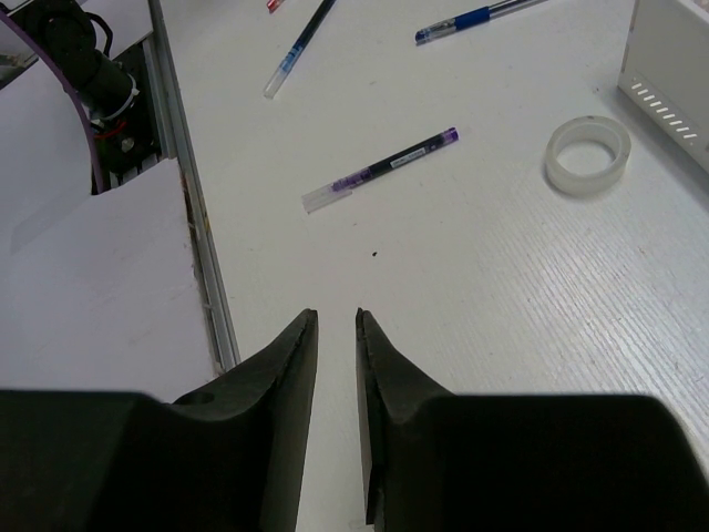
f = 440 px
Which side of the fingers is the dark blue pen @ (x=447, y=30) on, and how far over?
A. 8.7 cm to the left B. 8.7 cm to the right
B.

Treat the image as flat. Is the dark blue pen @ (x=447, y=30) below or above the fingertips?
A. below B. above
B.

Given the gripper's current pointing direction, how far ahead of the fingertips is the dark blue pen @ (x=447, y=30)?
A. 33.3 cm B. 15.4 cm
A.

